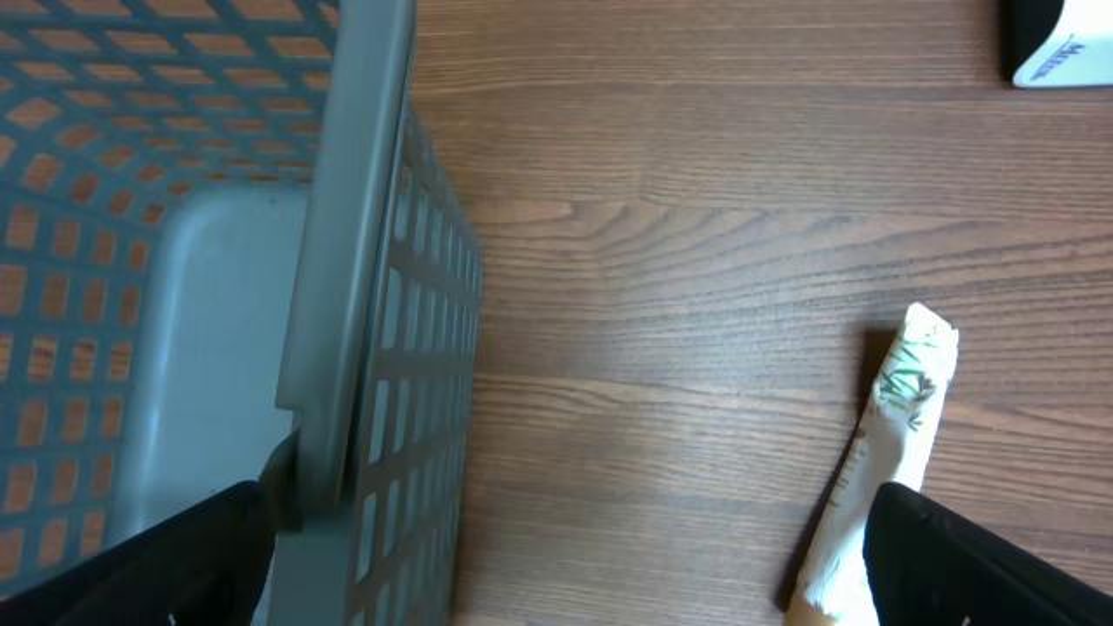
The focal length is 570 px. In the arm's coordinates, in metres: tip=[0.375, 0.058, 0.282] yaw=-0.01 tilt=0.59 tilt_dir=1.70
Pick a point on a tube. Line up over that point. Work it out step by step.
Tube: at (894, 435)
Where the gripper would land: (597, 418)
Gap right in the picture ≈ 0.176 m
Gap up in the picture ≈ -0.007 m
Picture right, in the arm's axes = (cos(yaw), sin(yaw)) = (cos(-0.01), sin(-0.01)) = (1.000, -0.010)
Picture up, in the arm's axes = (-sin(yaw), cos(yaw)) = (0.010, 1.000)
Move = gap right × picture right + gap up × picture up = 0.176 × (1.000, -0.010) + (-0.007) × (0.010, 1.000) = (0.176, -0.009) m
Goal = tip + move = (0.375, 0.058) + (0.176, -0.009) = (0.551, 0.049) m
Length of the move = √(0.176² + (-0.009)²) = 0.176 m
Already lined up (within 0.02 m)? 0.176 ≥ 0.02, so no
